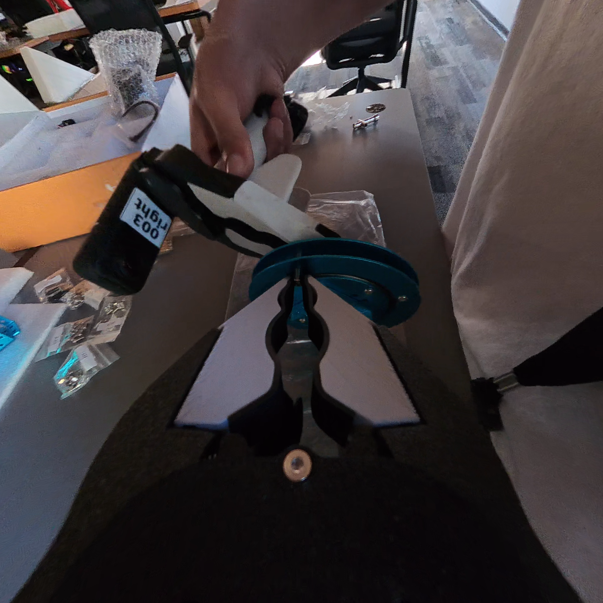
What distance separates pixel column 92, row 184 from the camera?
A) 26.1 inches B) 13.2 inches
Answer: B) 13.2 inches
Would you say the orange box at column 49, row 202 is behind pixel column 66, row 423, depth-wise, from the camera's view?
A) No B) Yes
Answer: B) Yes
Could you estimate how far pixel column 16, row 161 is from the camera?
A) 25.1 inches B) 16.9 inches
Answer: B) 16.9 inches
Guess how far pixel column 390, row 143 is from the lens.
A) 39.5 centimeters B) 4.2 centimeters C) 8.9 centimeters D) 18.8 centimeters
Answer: A) 39.5 centimeters
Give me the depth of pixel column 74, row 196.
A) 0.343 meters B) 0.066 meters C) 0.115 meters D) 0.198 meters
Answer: A) 0.343 meters
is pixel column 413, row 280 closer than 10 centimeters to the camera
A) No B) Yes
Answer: A) No
